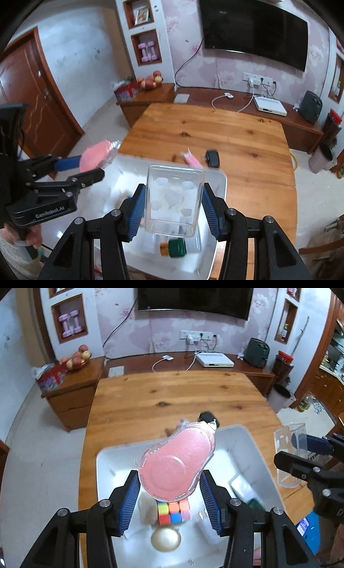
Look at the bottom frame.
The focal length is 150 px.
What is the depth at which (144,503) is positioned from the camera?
0.756 feet

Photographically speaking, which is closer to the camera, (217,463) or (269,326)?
(217,463)

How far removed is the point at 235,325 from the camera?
3.974 feet

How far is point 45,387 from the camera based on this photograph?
74.8 centimetres

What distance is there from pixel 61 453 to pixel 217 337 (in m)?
1.867

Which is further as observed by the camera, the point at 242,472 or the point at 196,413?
the point at 196,413

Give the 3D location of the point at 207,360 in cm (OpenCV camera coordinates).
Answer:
(31.3, -58.9, 120.2)

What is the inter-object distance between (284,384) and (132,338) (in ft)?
6.049

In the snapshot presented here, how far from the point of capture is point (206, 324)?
118.4 centimetres

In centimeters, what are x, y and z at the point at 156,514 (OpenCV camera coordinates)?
(-2.7, 14.4, 22.1)

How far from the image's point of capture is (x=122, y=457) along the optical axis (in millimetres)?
278

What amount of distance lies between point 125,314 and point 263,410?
124.9 centimetres

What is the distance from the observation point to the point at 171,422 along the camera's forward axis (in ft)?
1.367

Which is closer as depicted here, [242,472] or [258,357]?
[242,472]

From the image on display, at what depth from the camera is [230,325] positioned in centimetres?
120.7

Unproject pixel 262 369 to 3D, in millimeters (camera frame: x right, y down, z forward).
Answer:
(995, -658, 1361)

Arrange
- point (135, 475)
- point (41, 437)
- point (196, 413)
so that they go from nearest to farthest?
point (135, 475) → point (196, 413) → point (41, 437)

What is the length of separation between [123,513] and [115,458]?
8.77 inches

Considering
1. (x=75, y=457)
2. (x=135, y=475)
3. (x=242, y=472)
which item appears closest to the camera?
(x=135, y=475)

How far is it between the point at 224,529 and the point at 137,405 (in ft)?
1.417

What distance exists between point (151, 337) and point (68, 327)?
30.47 inches

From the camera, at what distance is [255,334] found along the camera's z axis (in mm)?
1301

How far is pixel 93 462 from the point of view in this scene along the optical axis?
12.76 inches
